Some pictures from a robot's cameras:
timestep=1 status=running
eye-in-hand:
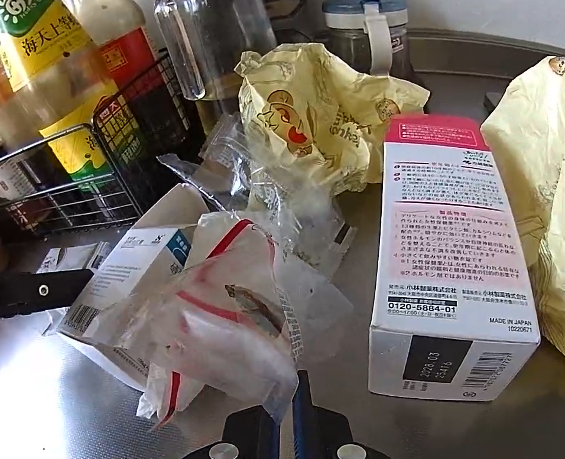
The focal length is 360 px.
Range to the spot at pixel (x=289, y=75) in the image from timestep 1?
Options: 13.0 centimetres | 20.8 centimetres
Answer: 20.8 centimetres
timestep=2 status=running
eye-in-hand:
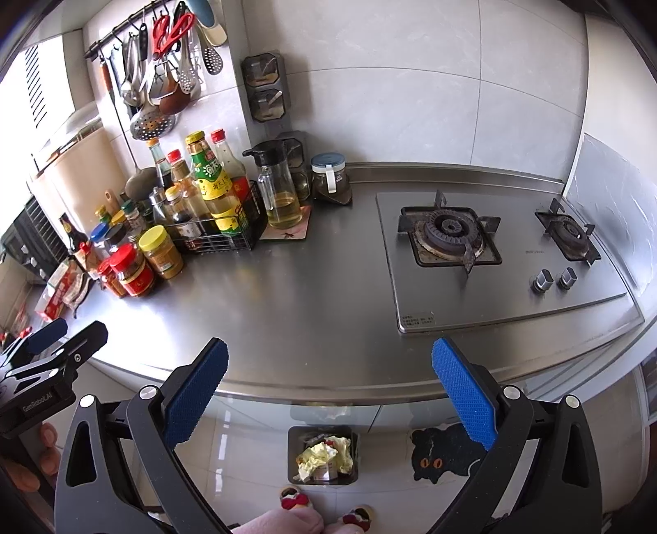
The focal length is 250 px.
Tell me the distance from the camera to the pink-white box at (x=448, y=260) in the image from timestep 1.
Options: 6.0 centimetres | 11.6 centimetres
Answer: 11.6 centimetres
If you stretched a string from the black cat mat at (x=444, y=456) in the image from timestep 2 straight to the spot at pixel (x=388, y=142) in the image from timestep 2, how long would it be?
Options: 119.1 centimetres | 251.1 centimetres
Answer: 119.1 centimetres
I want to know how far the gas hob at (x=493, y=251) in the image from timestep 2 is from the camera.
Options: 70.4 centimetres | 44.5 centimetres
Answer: 44.5 centimetres
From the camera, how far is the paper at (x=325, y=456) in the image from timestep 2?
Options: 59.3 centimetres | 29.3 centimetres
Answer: 59.3 centimetres
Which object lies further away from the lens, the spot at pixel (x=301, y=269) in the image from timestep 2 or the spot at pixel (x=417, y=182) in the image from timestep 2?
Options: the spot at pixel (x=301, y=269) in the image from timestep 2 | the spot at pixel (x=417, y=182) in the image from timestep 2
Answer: the spot at pixel (x=417, y=182) in the image from timestep 2
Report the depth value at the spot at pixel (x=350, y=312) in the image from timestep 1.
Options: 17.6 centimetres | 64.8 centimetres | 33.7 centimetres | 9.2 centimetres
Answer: 17.6 centimetres
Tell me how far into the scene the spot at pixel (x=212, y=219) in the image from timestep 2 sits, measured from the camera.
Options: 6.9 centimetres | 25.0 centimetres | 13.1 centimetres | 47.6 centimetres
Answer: 47.6 centimetres
